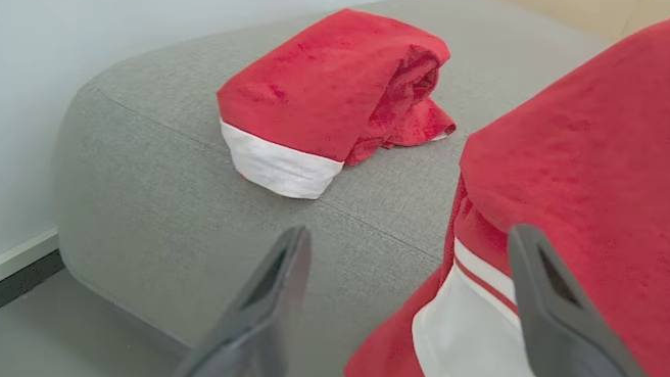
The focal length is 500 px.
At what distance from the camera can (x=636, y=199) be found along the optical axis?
0.20 m

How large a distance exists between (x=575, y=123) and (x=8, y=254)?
2.239ft

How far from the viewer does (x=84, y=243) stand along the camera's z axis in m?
0.56

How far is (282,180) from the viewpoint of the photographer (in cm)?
42.6

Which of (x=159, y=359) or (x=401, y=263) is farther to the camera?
(x=159, y=359)

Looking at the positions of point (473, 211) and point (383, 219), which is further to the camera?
point (383, 219)

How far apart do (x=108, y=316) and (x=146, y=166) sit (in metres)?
0.29

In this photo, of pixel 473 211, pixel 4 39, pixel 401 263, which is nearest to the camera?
pixel 473 211

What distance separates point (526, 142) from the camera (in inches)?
9.22

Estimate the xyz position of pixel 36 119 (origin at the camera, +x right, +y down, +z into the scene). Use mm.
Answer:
(-347, -80, 632)

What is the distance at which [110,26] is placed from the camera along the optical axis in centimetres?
67.4

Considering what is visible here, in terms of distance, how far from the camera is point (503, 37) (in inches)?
33.49

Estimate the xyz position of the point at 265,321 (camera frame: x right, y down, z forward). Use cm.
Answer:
(-1.2, 2.4, 9.0)

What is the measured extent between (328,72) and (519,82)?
0.35 meters

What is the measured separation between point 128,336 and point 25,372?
0.373 ft

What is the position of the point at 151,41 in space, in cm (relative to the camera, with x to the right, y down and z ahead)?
(-24.9, -20.2, 73.7)

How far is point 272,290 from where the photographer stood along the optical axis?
0.10 meters

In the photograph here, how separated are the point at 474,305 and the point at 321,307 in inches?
8.15

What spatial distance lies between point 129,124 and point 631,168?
44.4 centimetres

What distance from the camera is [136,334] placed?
66.1 cm

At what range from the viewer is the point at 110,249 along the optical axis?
0.54 meters

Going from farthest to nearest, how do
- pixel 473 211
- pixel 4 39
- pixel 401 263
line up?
pixel 4 39 > pixel 401 263 > pixel 473 211

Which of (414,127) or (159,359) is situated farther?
(159,359)
